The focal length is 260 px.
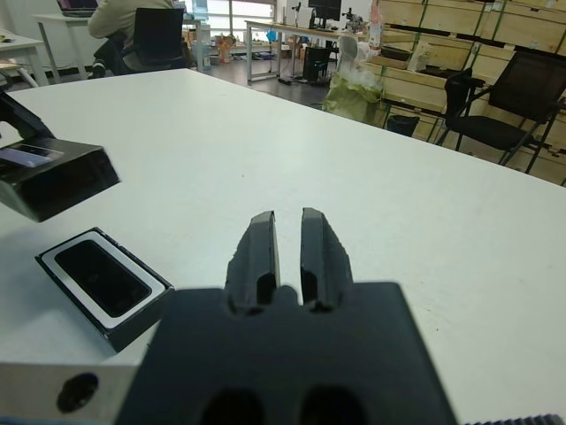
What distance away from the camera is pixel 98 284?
0.188 m

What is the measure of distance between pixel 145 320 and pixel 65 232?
151 mm

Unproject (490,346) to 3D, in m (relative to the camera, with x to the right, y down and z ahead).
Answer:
(0.155, 0.094, 0.203)

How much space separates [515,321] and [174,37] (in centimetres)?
231.6

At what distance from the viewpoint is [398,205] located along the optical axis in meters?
0.354

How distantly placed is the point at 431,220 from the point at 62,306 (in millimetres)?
382

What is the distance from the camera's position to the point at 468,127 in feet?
5.615

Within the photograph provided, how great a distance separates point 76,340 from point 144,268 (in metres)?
0.062

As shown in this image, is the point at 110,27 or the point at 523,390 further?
the point at 110,27

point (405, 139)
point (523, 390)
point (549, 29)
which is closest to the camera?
point (523, 390)

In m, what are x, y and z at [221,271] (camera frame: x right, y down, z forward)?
(-0.064, 0.040, 0.237)

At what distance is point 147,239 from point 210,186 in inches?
4.49

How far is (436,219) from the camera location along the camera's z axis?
1.112 feet

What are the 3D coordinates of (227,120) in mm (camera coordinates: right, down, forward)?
(-137, -226, 557)

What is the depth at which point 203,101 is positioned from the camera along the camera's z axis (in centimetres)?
65.5

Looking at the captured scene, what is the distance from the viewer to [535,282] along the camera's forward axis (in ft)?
0.868

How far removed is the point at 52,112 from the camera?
0.495m

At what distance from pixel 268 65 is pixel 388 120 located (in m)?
3.105

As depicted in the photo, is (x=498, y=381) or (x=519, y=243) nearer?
(x=498, y=381)

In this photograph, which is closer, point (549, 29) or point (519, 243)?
point (519, 243)

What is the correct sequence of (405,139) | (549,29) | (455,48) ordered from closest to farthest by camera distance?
(405,139)
(549,29)
(455,48)

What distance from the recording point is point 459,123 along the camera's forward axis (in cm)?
176.5

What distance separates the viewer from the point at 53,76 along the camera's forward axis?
2661mm
